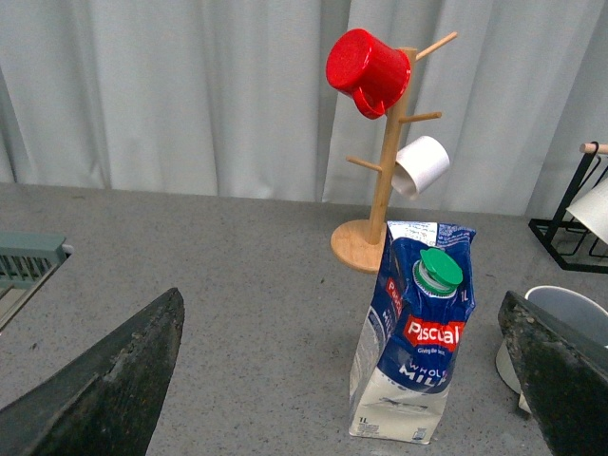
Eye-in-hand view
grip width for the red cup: 9.1 centimeters.
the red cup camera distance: 38.9 centimeters.
